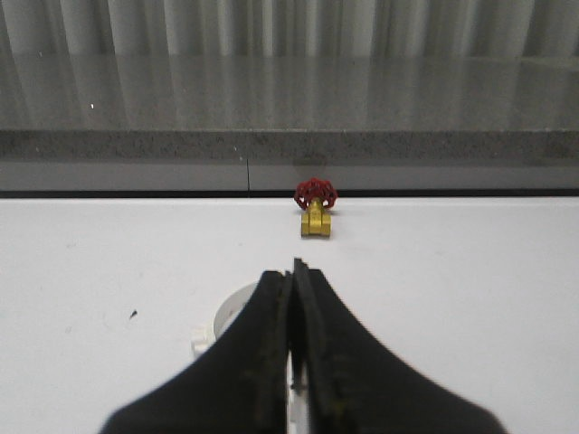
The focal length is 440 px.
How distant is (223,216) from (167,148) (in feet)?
0.364

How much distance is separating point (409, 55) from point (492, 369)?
869 millimetres

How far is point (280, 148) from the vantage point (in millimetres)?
557

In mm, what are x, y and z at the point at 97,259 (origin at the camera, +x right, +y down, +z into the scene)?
(-201, 65, 466)

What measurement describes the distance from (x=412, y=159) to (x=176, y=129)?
0.298 meters

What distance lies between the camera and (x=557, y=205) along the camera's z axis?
568 millimetres

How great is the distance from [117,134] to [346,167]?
29.1 cm

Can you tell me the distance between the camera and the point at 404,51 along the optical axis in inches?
41.51

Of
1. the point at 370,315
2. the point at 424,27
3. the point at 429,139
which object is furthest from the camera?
the point at 424,27

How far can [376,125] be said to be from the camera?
560 mm

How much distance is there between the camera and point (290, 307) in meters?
0.113

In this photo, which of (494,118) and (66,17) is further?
(66,17)

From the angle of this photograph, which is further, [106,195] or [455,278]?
[106,195]

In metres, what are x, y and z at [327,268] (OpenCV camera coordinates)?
(0.038, 0.072, 0.452)

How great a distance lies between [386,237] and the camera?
1.651ft

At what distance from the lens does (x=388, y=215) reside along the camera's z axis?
54.9 centimetres

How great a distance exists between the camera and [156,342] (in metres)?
0.360
